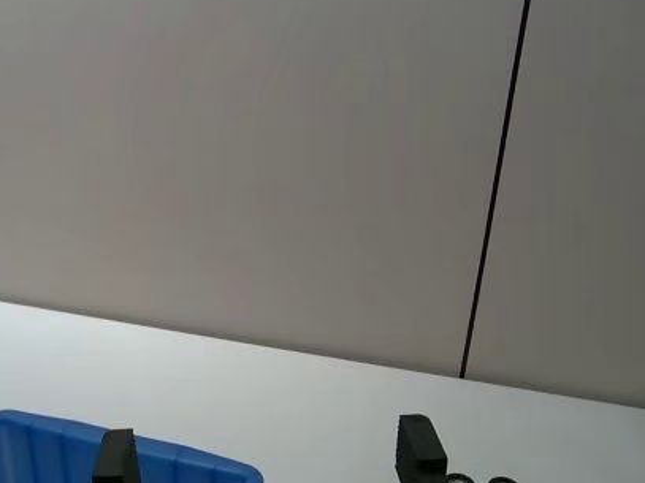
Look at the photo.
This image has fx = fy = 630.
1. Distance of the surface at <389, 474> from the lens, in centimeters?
~44.6 centimeters
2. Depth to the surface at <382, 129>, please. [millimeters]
~526 millimeters
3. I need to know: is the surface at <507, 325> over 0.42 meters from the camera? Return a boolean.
True
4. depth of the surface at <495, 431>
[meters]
~0.502 meters
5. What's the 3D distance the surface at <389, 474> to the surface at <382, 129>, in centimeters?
~27.1 centimeters
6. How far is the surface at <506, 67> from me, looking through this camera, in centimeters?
~49.4 centimeters
